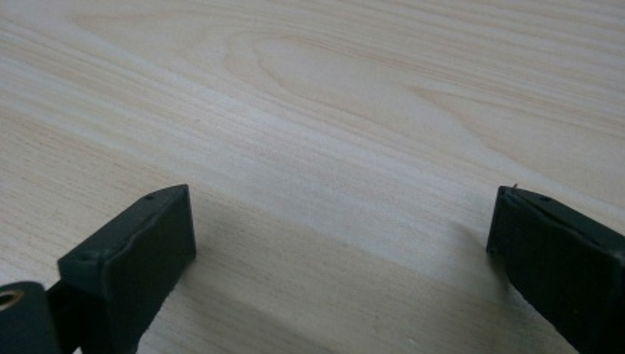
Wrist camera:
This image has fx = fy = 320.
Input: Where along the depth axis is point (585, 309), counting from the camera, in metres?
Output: Roughly 0.061 metres.
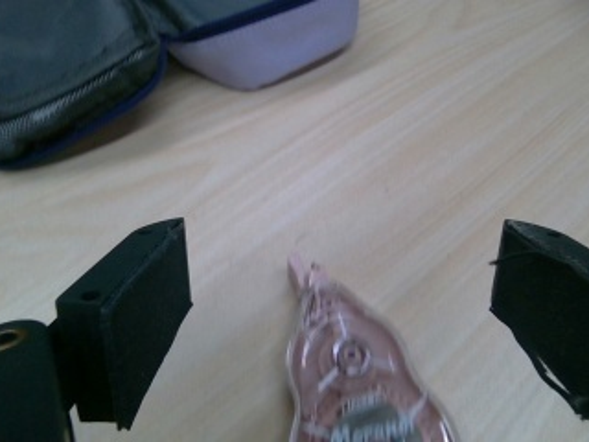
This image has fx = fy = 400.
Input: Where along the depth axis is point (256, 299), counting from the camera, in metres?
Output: Roughly 0.154 metres.
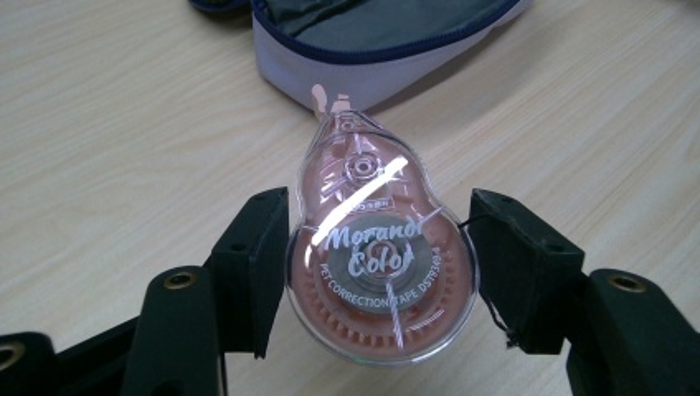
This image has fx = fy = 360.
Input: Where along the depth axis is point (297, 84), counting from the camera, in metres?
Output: Roughly 0.210 metres.
